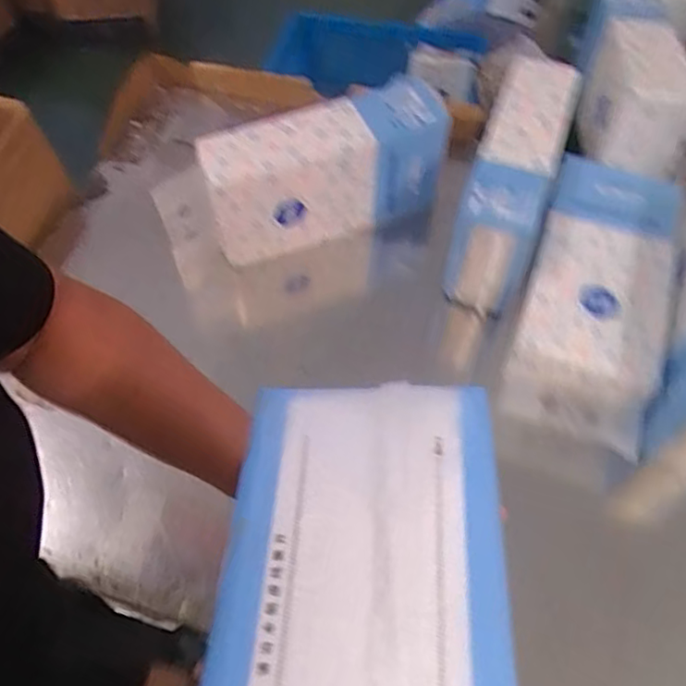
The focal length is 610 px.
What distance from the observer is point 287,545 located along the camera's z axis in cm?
19.2

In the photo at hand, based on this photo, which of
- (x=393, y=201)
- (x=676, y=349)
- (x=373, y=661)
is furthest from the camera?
(x=393, y=201)

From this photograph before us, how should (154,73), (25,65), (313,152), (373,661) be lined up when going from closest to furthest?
(373,661) < (313,152) < (154,73) < (25,65)

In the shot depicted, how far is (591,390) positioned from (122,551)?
1.787 ft

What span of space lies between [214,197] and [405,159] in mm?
253

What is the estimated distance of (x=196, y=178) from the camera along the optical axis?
734 millimetres

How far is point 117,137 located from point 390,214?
18.19 inches

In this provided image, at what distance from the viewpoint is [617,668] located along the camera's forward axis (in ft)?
2.15

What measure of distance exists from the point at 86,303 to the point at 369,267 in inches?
20.76

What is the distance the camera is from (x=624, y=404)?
67.4cm

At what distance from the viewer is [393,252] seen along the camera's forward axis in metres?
0.88

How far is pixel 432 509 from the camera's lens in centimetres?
19.7

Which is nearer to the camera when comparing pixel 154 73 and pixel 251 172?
pixel 251 172

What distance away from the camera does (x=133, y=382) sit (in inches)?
16.88

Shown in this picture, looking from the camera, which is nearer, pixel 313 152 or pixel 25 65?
pixel 313 152

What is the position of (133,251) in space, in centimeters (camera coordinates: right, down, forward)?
(-32.6, -14.2, 95.8)

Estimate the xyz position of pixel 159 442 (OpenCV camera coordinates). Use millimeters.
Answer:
(-130, 70, 435)

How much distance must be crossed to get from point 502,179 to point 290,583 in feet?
2.10

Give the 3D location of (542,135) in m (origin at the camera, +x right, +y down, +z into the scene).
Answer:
(0.248, -0.258, 0.766)

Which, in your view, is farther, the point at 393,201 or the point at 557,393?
the point at 393,201

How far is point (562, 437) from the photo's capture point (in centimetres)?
68.3

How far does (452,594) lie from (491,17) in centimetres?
178.1

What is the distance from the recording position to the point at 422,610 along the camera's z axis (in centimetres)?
17.6
